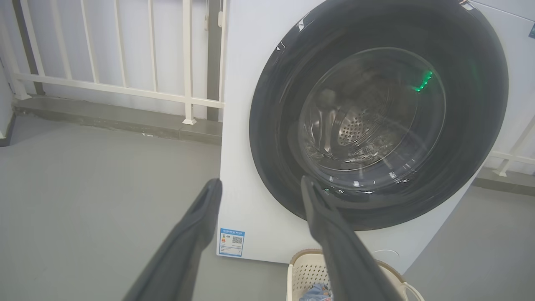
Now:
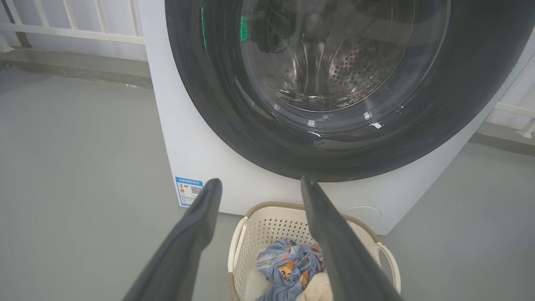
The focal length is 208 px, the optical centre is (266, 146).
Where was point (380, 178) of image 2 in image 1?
[400, 225]
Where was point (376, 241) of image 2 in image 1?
[402, 281]
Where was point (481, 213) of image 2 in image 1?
[477, 249]
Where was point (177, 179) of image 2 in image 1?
[221, 230]
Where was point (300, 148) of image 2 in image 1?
[338, 203]
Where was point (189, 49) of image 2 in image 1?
[264, 130]
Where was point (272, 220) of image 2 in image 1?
[308, 267]
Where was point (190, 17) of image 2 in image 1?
[269, 109]
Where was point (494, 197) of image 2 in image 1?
[485, 234]
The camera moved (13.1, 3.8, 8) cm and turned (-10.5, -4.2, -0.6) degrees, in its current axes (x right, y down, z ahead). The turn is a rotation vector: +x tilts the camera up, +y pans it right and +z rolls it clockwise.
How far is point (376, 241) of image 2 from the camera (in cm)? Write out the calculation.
In image 1: (402, 281)
Lens distortion: too large to triangulate
Depth ~ 41.1 cm
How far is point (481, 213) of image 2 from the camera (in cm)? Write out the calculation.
In image 1: (477, 249)
Lens distortion: too large to triangulate
Depth ~ 67.8 cm
